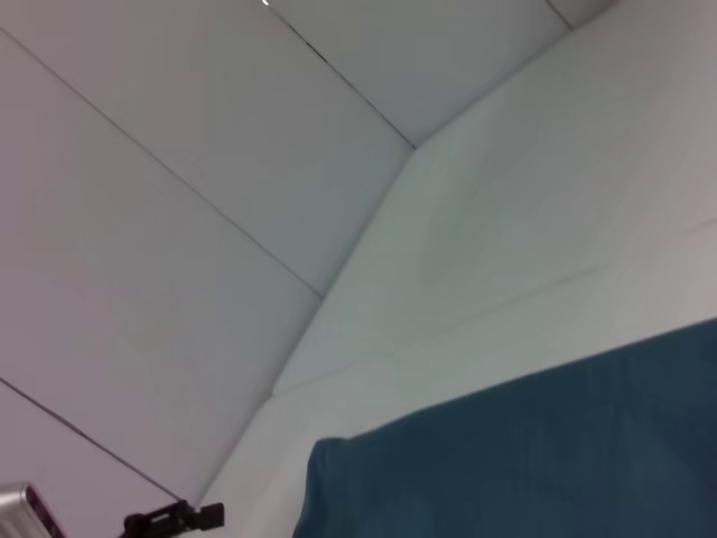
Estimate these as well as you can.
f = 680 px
whats closer to the camera point x=56, y=127 or point x=644, y=398
a. point x=644, y=398
b. point x=56, y=127
Answer: a
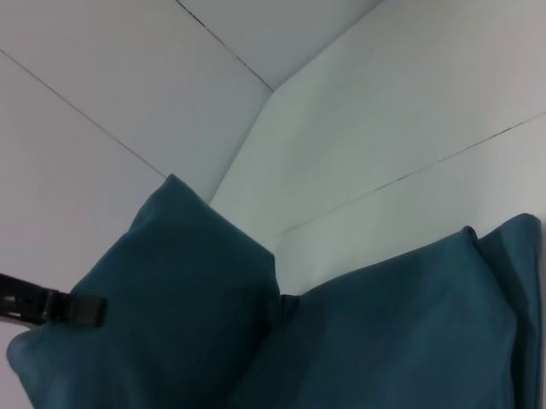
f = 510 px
whats closer to the camera point x=244, y=209 or point x=423, y=159
a. point x=423, y=159
b. point x=244, y=209
Answer: a
